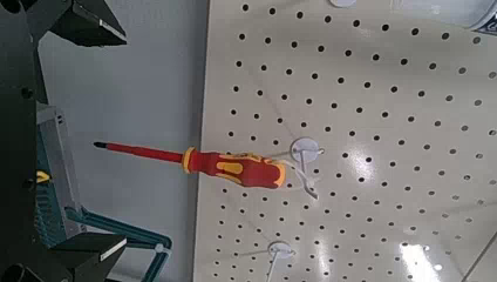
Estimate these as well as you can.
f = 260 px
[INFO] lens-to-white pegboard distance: 28.4 cm
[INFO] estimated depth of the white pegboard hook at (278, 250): 38.6 cm
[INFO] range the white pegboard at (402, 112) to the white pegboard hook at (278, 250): 25.7 cm
